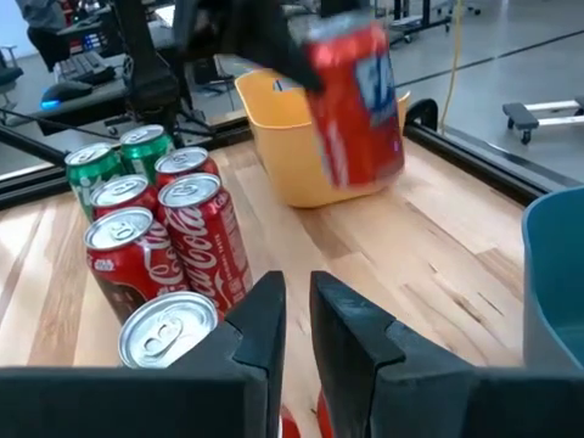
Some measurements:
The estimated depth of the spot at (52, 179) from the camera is 67.3 cm.
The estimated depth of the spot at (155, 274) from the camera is 29.8 cm.
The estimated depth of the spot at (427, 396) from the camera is 4.8 cm.
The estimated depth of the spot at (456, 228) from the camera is 44.0 cm.
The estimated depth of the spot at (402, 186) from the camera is 52.4 cm.
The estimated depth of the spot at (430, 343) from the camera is 6.8 cm.
